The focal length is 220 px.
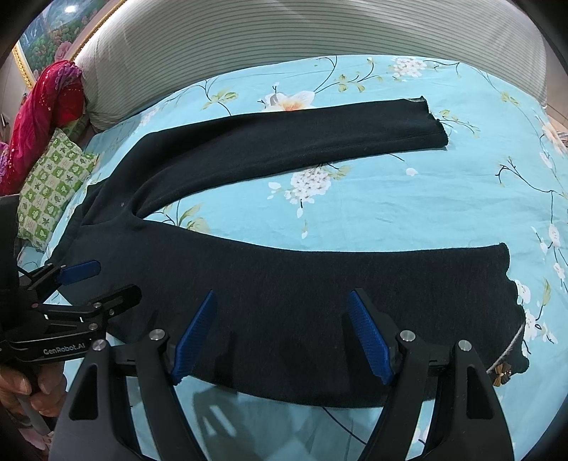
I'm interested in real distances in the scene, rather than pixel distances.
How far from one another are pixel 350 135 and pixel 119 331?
12.63 inches

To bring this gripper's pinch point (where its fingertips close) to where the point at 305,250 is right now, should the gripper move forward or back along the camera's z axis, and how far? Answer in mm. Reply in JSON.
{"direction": "forward", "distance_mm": 46}

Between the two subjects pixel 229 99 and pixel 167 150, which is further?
pixel 229 99

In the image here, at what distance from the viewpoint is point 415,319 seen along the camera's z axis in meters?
0.113

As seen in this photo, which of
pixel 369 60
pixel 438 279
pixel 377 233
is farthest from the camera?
pixel 369 60

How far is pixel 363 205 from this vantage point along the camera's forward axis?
0.176 m

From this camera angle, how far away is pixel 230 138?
249mm

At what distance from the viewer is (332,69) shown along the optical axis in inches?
10.89

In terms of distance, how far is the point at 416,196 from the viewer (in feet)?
0.520

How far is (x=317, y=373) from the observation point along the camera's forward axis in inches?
4.60

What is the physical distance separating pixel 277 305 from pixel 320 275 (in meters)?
0.037

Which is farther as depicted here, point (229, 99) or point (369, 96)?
point (229, 99)

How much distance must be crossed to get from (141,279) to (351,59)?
439mm

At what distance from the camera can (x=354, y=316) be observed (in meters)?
0.102

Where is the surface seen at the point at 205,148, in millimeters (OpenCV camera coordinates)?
(-98, -110, 253)

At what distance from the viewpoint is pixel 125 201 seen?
0.256 meters

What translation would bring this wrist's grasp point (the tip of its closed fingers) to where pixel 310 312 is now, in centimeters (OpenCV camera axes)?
(1.8, 1.6, 0.8)

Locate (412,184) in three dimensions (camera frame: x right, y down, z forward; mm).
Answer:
(116, -44, 165)

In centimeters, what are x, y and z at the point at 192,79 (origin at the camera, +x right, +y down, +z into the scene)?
(-20.2, -34.9, 37.1)

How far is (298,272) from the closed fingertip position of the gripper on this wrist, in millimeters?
28

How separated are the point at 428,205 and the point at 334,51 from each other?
33.6 centimetres

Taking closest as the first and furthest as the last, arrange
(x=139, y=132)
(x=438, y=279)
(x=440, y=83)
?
1. (x=438, y=279)
2. (x=440, y=83)
3. (x=139, y=132)

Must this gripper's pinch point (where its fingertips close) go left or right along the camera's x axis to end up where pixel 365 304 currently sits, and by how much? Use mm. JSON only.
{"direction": "right", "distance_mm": 39}

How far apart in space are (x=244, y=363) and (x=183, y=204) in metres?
0.183

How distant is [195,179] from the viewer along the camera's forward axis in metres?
0.235

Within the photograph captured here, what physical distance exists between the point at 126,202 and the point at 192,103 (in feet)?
0.756

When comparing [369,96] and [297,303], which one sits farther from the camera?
[369,96]
